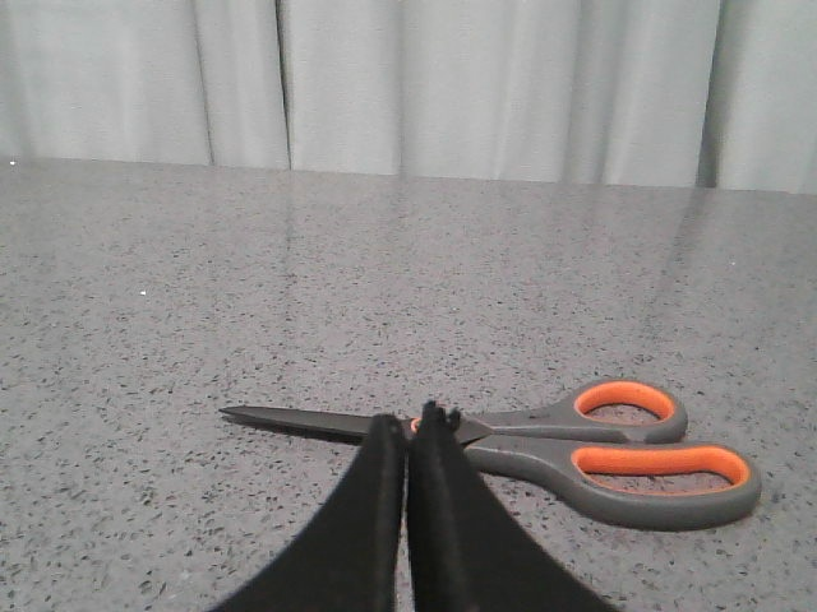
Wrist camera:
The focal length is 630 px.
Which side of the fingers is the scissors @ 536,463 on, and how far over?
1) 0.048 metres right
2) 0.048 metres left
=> 1
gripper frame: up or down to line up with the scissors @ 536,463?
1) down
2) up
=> 1
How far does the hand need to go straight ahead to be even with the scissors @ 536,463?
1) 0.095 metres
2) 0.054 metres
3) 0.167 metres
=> 1
